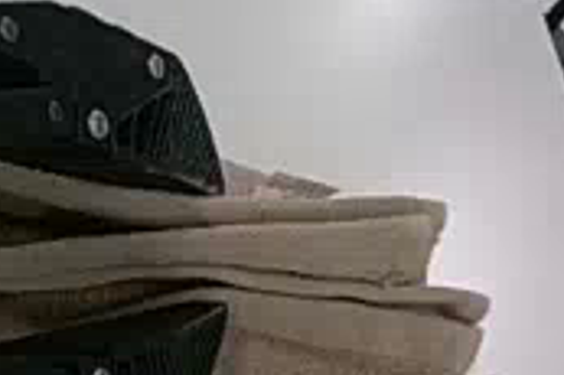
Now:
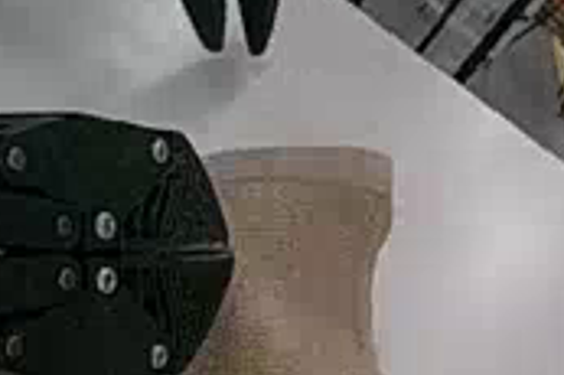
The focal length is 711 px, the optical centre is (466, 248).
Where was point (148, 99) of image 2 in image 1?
out of view
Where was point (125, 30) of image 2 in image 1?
out of view
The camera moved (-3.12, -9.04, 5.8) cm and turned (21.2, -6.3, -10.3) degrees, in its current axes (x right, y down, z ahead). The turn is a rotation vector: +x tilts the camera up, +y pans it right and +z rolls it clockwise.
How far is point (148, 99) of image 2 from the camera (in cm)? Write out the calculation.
In image 1: out of view, so can't triangulate
Depth ≈ 42.3 cm
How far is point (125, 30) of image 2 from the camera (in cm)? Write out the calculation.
In image 1: out of view, so can't triangulate
Depth ≈ 45.6 cm
